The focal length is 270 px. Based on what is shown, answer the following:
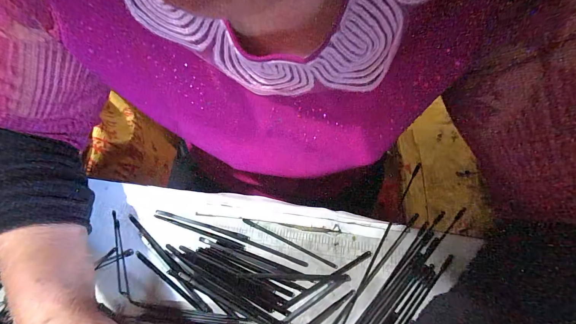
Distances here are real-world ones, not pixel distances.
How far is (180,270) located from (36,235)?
0.112 m

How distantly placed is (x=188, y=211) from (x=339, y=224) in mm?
154

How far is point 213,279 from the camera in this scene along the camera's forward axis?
0.829 ft

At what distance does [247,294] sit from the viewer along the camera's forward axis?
24.7cm

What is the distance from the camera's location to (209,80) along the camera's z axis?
239 mm

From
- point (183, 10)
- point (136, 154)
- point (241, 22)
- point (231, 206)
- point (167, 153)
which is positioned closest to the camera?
point (183, 10)

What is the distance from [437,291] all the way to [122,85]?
1.092 feet

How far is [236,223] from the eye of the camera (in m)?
0.272

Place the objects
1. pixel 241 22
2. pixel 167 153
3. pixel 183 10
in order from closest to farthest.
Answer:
pixel 183 10 → pixel 241 22 → pixel 167 153

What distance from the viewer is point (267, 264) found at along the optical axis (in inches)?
10.10

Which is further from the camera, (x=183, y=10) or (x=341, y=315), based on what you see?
(x=341, y=315)

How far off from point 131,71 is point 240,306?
0.227m

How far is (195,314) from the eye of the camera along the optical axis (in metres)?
0.242

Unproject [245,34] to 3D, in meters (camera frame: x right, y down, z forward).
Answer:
(-0.034, -0.102, 0.214)

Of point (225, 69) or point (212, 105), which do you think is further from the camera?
point (212, 105)

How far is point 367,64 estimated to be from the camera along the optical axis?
201 mm

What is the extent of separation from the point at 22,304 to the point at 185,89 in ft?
0.623

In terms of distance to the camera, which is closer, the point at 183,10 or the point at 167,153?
the point at 183,10

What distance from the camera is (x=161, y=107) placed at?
0.862 feet

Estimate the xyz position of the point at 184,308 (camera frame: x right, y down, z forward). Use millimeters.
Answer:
(-94, 133, 243)

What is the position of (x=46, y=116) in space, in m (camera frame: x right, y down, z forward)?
(-0.218, -0.041, 0.243)

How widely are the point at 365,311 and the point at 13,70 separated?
35.0cm

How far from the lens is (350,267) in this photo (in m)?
0.252
